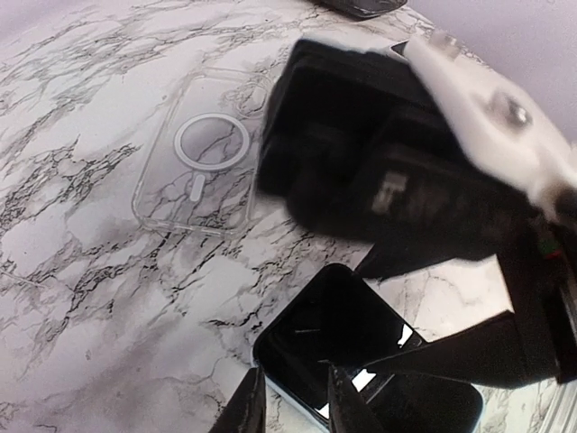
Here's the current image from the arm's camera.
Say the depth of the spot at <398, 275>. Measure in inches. 6.9
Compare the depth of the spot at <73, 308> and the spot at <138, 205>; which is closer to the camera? spot at <73, 308>
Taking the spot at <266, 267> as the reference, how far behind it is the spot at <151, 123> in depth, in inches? 1.2
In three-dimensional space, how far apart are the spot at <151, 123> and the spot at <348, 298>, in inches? 7.4
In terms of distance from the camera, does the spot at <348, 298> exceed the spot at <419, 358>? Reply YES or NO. YES
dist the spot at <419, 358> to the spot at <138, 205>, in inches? 7.0
